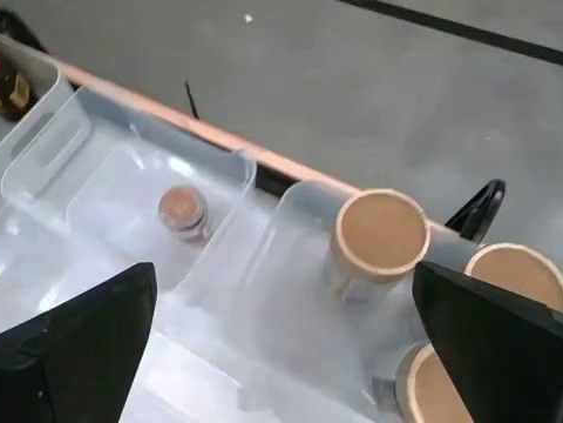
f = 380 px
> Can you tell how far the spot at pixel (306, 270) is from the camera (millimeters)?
~354 mm
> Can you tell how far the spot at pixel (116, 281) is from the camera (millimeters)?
~87 mm
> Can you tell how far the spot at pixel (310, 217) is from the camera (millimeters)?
~371 mm
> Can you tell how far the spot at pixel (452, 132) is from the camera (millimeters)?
~1354 mm
